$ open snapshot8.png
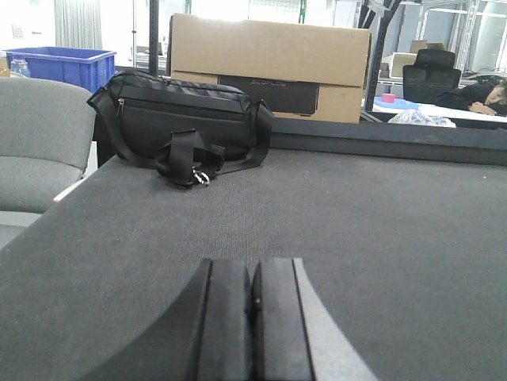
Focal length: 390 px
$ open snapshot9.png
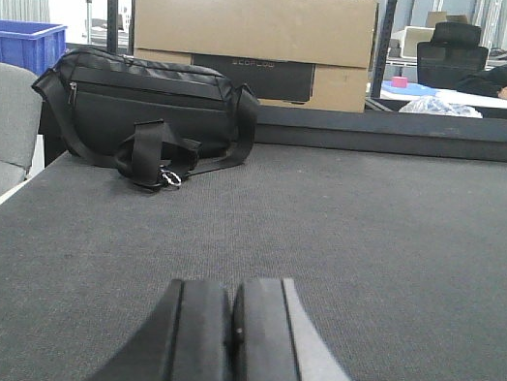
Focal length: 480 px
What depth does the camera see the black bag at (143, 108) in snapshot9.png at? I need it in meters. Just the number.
0.739
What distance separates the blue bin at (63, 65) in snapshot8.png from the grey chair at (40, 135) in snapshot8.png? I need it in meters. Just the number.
0.372
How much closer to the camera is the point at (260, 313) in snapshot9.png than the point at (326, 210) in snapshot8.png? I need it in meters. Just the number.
0.500
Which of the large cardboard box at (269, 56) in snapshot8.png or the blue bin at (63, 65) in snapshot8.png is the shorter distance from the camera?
large cardboard box
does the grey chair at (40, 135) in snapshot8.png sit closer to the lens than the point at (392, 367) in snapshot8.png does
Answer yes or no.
no
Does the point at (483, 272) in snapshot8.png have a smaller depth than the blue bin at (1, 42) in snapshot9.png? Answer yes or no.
yes
